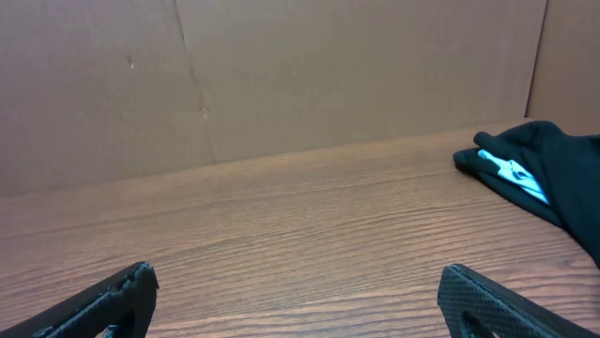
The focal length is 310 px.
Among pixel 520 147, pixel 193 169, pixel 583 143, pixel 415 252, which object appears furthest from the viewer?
pixel 193 169

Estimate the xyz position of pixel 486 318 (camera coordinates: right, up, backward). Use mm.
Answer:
(46, -37, -74)

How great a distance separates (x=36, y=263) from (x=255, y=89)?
425 millimetres

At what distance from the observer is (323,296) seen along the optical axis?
1.000 ft

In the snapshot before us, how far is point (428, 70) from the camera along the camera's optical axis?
589mm

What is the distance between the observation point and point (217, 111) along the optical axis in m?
0.585

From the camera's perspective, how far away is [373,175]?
0.509 m

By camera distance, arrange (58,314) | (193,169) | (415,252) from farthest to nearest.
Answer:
(193,169) > (415,252) > (58,314)

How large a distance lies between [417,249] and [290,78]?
0.375 m

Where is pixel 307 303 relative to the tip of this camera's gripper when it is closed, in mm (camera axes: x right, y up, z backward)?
(10, -99, -205)

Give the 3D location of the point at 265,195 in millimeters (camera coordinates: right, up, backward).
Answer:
(-51, -45, -494)

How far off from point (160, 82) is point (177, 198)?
0.214 metres

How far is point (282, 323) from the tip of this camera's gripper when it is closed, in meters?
0.219

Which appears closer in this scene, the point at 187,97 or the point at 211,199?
the point at 211,199

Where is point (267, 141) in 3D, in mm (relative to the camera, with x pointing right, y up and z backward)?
(-60, 54, -621)

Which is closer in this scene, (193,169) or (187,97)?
(187,97)

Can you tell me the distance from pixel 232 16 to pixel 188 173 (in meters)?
0.304

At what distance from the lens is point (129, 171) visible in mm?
621

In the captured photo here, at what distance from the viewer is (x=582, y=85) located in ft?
1.721

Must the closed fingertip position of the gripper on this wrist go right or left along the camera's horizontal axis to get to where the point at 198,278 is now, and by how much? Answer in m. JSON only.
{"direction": "left", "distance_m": 0.114}

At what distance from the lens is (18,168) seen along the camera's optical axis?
1.959 feet

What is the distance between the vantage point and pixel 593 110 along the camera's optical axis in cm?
51.3

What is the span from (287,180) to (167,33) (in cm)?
32.5

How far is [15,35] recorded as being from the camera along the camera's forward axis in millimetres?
492

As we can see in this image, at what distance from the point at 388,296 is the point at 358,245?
7.7cm

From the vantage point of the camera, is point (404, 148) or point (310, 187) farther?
point (404, 148)

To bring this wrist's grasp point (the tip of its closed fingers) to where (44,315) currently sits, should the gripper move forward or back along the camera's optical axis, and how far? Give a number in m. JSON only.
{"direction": "back", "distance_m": 0.035}
